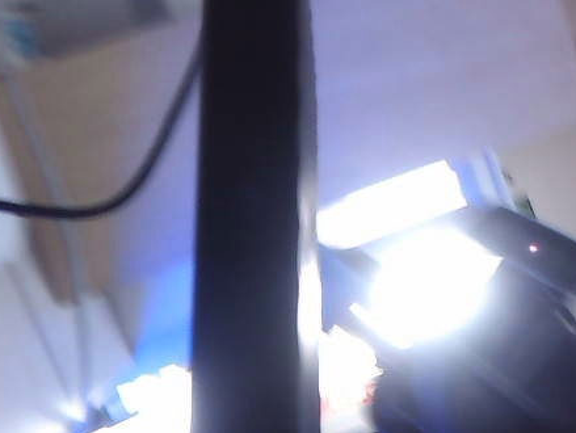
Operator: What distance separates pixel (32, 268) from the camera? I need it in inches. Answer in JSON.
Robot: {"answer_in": 19.8}
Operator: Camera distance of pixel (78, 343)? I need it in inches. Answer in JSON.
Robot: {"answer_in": 20.9}
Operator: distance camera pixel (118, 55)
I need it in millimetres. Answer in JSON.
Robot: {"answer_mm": 518}
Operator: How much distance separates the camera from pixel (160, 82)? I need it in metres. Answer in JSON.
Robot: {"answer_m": 0.519}
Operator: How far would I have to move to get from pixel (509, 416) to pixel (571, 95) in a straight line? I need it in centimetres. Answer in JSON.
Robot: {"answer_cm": 39.8}
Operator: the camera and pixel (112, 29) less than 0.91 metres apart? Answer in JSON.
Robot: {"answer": true}
